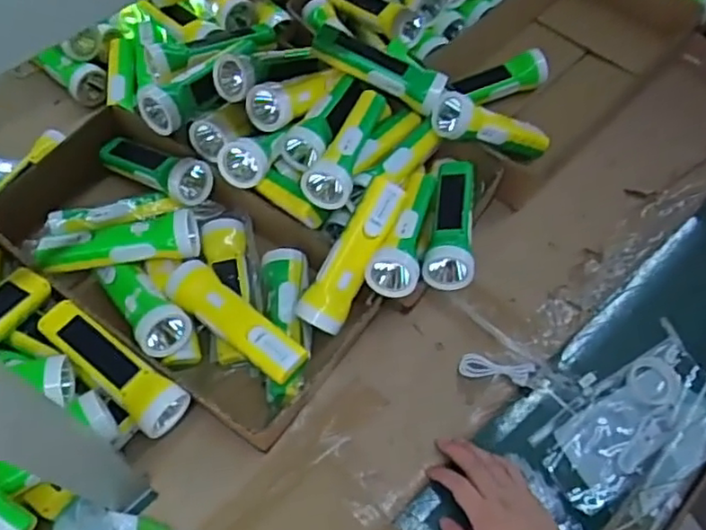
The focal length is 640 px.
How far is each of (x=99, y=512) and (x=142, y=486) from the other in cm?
4.6

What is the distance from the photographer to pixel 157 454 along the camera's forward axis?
26.39 inches

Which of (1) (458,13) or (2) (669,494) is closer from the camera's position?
(2) (669,494)

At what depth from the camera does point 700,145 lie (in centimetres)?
96.4

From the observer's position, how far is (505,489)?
0.656m

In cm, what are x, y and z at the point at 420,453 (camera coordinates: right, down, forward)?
(7.5, 20.7, 70.0)

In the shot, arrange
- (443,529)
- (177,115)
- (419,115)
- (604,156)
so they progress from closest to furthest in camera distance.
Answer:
1. (443,529)
2. (177,115)
3. (419,115)
4. (604,156)

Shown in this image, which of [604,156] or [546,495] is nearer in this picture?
[546,495]

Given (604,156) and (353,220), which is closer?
(353,220)

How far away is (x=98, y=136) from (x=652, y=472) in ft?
2.558

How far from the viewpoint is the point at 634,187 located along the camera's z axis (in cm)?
91.8

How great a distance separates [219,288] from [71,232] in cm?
19.5

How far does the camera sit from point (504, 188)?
86.8cm

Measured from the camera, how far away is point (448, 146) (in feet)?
2.771

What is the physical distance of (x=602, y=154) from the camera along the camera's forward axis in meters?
0.933

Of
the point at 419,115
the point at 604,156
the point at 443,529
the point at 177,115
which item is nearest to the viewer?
the point at 443,529

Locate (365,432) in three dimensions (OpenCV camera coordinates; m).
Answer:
(0.014, 0.187, 0.711)

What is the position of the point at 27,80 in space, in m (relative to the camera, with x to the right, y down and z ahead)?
(-0.478, -0.271, 0.934)

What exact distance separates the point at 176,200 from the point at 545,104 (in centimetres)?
56.0

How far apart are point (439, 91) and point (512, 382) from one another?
0.365 meters

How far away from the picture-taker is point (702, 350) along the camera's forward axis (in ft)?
3.656

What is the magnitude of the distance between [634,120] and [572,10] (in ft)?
0.790

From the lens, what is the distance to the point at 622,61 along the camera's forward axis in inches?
40.20
